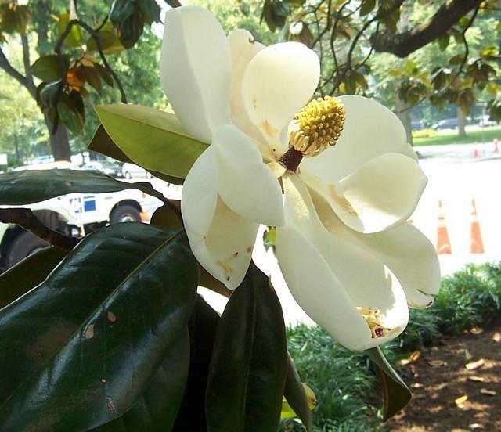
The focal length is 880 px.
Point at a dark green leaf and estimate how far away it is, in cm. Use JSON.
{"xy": [198, 368], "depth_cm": 58.4}
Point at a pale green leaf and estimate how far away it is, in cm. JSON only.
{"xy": [151, 138], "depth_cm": 54.0}
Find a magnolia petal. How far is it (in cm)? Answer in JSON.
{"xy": [335, 275], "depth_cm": 49.3}
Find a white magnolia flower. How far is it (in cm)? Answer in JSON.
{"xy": [311, 175], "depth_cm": 55.9}
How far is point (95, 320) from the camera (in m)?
0.48
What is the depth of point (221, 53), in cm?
50.4
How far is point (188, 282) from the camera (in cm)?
51.5
